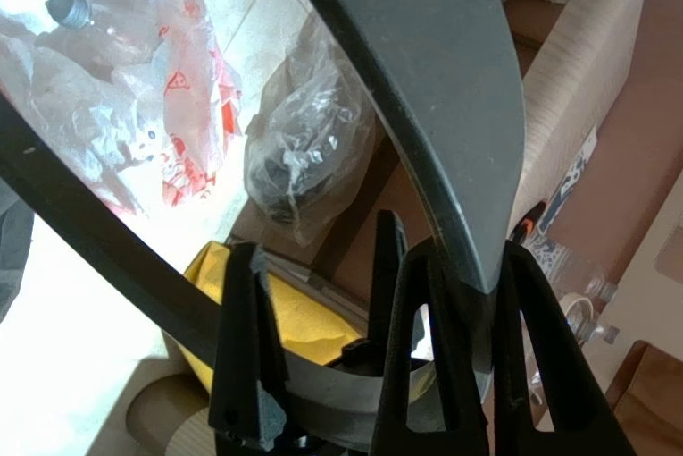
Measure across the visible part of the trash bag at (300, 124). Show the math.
True size ≈ 19.3 cm
Edges: (262, 100), (366, 166)
Apparent size = √((366 - 262)² + (166 - 100)²) = 123 px
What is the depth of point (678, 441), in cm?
95.1
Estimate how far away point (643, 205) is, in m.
1.062
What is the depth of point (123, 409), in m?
0.920
